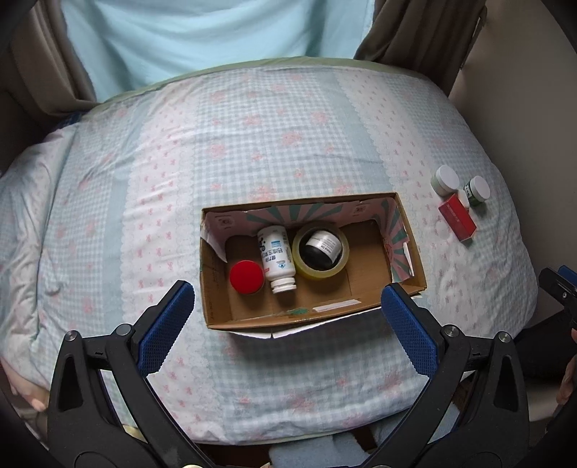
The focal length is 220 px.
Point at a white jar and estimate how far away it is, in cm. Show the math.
Position in the image: (273, 239)
Edge pixels: (269, 226), (284, 291)
Size in the image = sqrt((284 - 269)**2 + (291 - 226)**2) = 67 px
True size ~ 10.6 cm
Depth = focal length * true size / size in the image = 220 * 10.6 / 67 = 34.8 cm
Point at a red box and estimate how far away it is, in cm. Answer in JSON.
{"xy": [453, 210], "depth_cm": 40.4}
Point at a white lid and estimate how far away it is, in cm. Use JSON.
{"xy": [447, 178], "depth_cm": 43.0}
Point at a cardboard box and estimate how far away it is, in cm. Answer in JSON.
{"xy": [351, 291], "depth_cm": 36.9}
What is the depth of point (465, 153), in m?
0.514
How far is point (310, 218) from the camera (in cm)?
37.3
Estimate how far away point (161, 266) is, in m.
0.370
